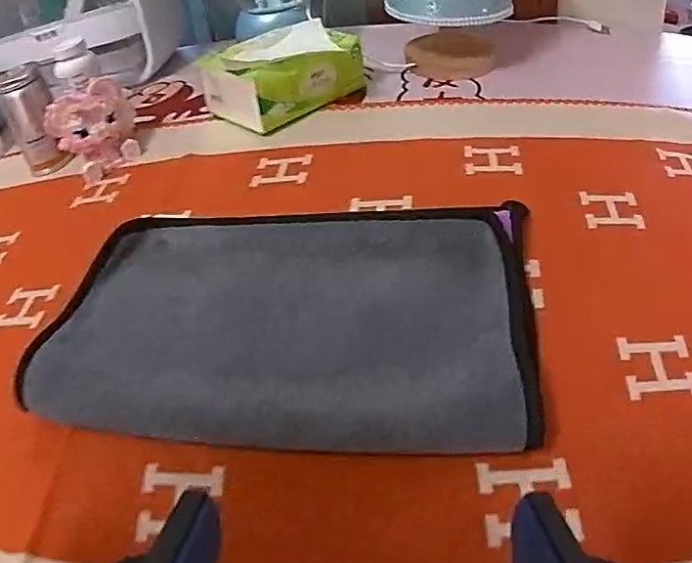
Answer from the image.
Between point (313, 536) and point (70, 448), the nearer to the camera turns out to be point (313, 536).
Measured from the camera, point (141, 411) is 31 cm away.
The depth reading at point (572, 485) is 27 cm.
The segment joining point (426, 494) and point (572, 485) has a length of 7 cm.
